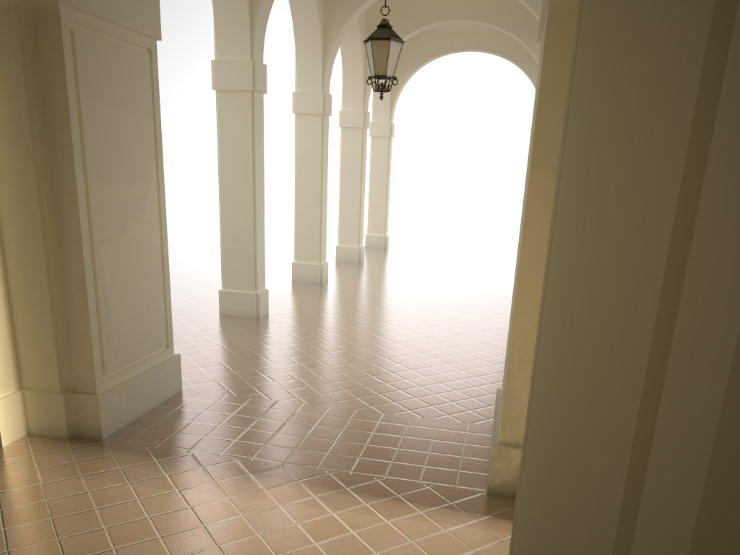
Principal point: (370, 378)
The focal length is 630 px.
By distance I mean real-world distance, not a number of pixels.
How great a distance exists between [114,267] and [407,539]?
3.65m

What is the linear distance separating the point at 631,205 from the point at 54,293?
5808 millimetres

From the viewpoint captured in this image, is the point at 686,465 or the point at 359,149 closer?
the point at 686,465

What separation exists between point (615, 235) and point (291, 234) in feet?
82.2

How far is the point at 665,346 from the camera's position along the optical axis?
42 centimetres

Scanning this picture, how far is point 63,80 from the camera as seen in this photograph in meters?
4.95

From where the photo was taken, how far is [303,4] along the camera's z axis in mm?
12335

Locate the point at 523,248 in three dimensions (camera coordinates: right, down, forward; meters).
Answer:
(1.11, -0.95, 4.59)

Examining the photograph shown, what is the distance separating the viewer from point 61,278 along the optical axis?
5.48m

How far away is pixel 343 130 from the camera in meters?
17.0

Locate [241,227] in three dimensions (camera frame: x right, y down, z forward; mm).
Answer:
(-2111, -2488, 10415)

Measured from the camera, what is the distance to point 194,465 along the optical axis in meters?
5.41

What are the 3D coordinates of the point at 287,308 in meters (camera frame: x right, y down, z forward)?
(-1.52, -1.28, 11.62)

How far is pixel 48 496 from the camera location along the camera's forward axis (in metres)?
4.81

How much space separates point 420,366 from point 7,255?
16.3 ft

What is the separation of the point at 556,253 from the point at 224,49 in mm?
9934

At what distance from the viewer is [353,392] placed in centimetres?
737

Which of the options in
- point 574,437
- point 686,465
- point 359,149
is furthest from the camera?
point 359,149

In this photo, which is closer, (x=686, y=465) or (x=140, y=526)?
(x=686, y=465)

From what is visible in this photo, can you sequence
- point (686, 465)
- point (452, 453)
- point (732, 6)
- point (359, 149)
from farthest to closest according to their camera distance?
point (359, 149) > point (452, 453) > point (732, 6) > point (686, 465)

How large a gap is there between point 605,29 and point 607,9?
0.03 m

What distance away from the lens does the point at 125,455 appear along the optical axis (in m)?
5.55

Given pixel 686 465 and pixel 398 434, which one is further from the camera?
pixel 398 434
